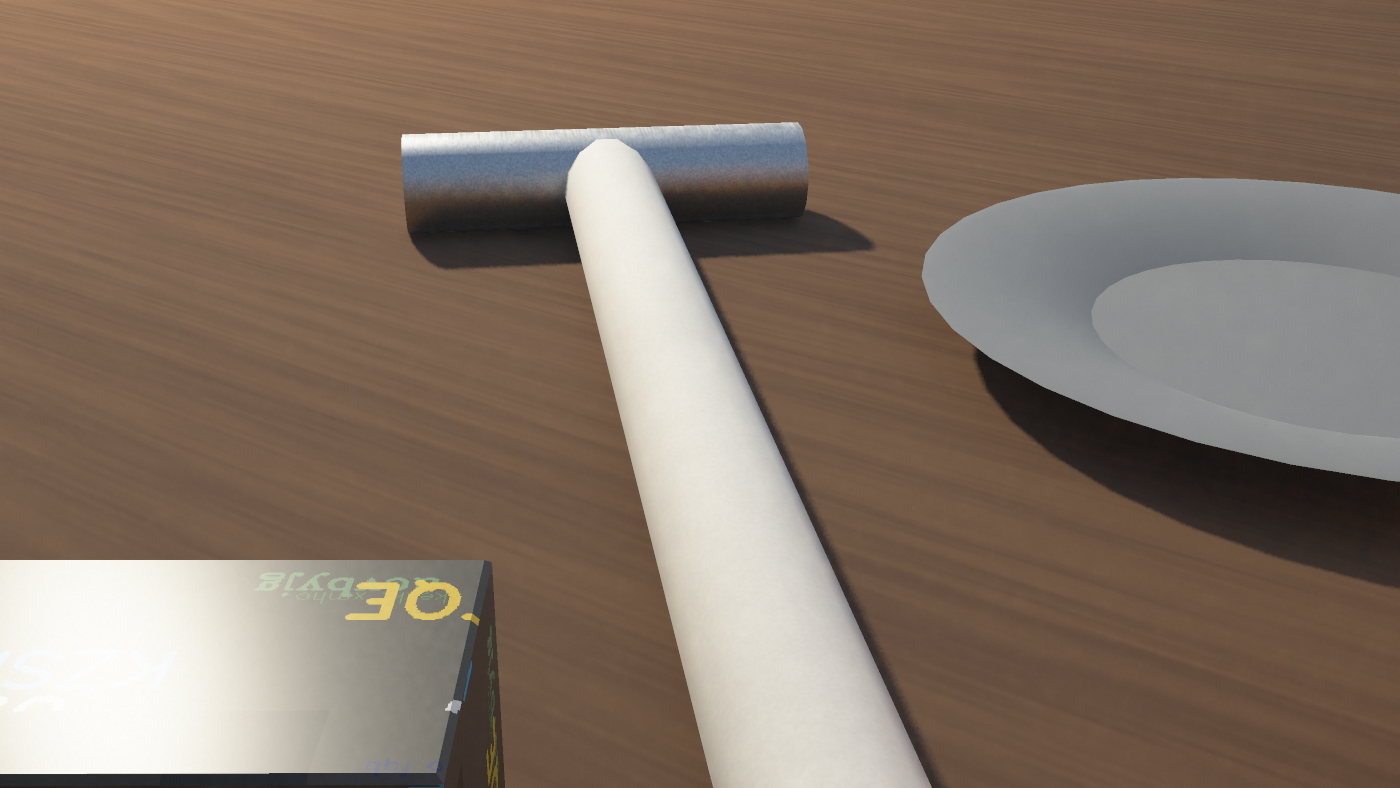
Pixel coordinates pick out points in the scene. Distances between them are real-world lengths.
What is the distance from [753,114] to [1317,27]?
1.066ft

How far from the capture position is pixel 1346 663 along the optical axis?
224 millimetres

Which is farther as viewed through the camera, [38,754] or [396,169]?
[396,169]

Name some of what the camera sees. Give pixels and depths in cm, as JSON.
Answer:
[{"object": "hammer", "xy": [695, 430], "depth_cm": 23.8}]

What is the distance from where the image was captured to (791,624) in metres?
0.187

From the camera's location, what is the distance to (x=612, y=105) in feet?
1.775

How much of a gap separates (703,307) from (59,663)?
158 millimetres

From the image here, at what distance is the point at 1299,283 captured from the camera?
364 mm

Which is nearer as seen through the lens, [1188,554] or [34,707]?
[34,707]

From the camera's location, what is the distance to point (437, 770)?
0.143 m

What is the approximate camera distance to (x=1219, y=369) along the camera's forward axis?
0.315 metres

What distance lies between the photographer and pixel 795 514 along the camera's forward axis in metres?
0.217

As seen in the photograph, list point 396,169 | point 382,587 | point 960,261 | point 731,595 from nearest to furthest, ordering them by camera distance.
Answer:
point 382,587, point 731,595, point 960,261, point 396,169

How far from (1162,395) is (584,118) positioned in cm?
28.8

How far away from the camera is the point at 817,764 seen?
0.162 m

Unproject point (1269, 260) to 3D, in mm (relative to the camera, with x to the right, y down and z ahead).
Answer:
(147, -35, 379)

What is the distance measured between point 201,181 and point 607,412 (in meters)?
0.210

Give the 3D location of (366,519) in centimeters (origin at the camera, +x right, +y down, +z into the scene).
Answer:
(-5.9, 2.2, 26.1)
